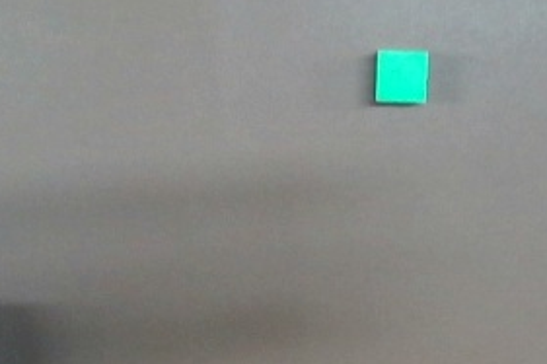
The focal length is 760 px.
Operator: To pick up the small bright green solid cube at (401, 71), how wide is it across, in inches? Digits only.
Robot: 1.4
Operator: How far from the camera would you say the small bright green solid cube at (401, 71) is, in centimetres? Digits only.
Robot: 52.9
